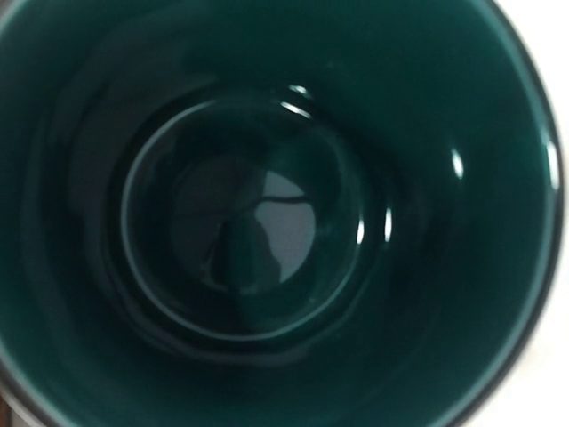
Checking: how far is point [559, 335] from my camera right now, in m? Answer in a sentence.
The depth of point [559, 335] is 0.144 metres.
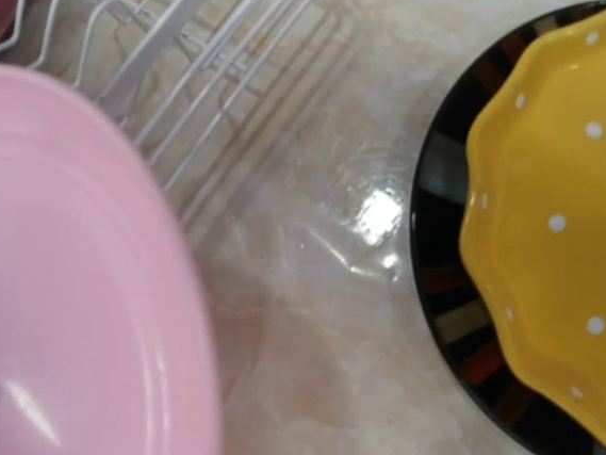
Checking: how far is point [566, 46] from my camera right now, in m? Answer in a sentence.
The depth of point [566, 46] is 0.219 metres.
